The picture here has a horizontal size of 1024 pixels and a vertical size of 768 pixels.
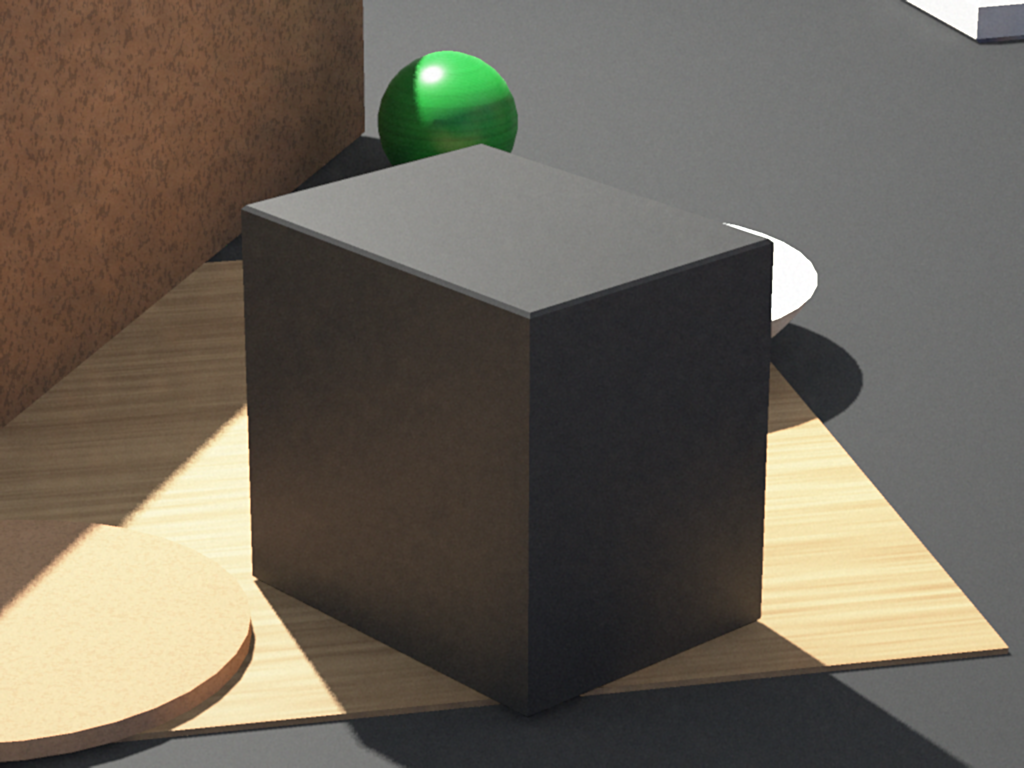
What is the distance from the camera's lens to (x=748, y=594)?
0.616m

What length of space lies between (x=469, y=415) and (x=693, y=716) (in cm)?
7.2

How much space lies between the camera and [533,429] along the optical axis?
1.839 ft

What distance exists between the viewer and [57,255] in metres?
0.734

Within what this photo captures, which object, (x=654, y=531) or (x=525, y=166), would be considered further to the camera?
(x=525, y=166)

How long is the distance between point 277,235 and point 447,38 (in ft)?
1.469

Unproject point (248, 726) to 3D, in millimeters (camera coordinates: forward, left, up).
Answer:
(580, 49, -64)

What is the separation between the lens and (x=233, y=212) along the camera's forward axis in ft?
2.754

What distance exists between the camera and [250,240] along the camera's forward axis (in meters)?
0.610

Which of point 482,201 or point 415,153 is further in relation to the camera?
point 415,153

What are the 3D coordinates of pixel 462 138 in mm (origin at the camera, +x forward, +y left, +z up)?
(861, 14, 68)

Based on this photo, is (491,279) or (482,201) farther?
(482,201)

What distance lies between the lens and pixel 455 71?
865mm

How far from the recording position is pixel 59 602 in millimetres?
619

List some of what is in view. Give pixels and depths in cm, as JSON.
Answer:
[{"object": "box", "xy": [508, 419], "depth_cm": 56.3}]

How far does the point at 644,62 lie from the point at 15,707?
487mm

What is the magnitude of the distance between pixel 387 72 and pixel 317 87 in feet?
0.369

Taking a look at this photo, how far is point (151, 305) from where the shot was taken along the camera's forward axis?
79.2 cm
